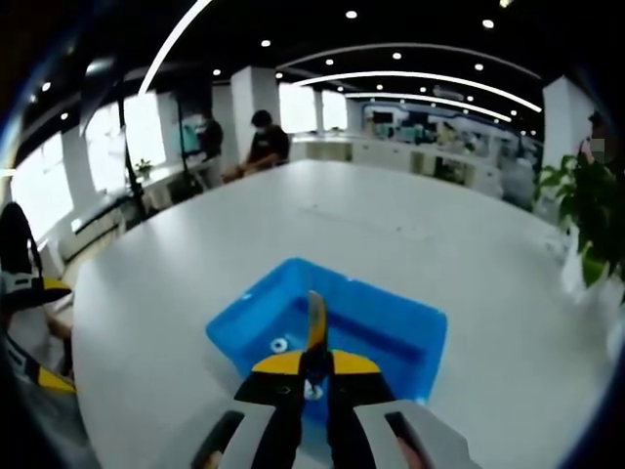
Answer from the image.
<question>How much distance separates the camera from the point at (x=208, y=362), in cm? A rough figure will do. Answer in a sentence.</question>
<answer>The estimated depth of the point at (x=208, y=362) from the camera is 17 centimeters.</answer>
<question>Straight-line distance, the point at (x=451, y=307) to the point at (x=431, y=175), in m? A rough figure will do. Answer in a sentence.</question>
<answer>The distance separating the point at (x=451, y=307) and the point at (x=431, y=175) is roughly 4.17 meters.</answer>
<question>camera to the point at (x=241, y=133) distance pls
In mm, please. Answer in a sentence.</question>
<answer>The point at (x=241, y=133) is at a depth of 3188 millimeters.</answer>
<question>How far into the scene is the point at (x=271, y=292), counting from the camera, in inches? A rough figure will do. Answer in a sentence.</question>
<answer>The point at (x=271, y=292) has a depth from the camera of 8 inches.</answer>
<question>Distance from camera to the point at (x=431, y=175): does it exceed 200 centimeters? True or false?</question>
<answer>true</answer>
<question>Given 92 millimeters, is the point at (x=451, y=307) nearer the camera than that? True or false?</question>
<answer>false</answer>
